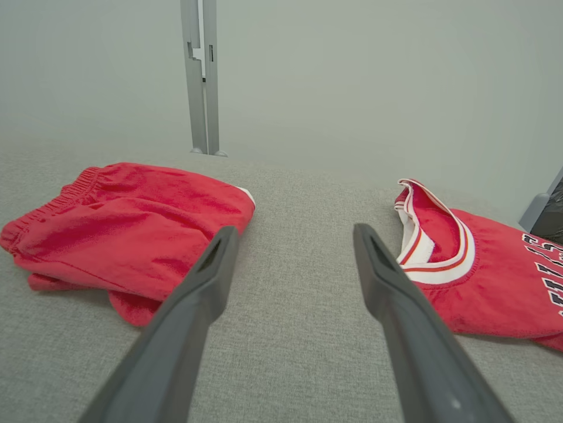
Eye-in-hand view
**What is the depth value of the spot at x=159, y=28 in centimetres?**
66.4 centimetres

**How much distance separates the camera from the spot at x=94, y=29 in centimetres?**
67.5 centimetres

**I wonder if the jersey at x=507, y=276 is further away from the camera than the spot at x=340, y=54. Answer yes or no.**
No

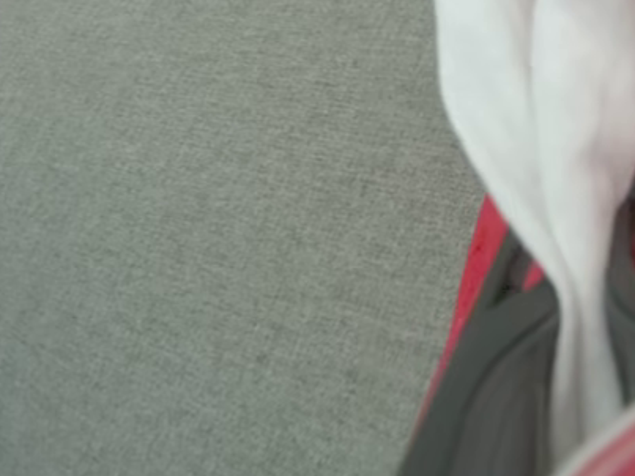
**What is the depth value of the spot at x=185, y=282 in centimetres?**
23.2 centimetres

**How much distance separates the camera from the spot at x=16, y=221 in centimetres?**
30.2 centimetres

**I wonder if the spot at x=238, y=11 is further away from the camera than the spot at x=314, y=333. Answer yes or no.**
Yes

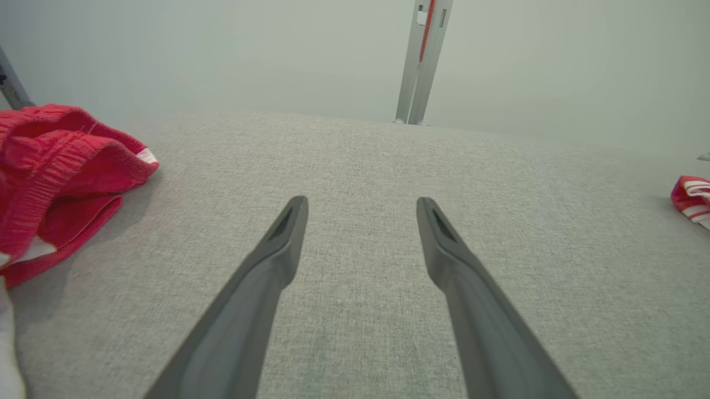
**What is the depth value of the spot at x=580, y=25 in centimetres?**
58.2 centimetres

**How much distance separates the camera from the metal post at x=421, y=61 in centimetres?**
64.0 centimetres

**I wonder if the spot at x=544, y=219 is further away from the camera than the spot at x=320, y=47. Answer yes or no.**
No

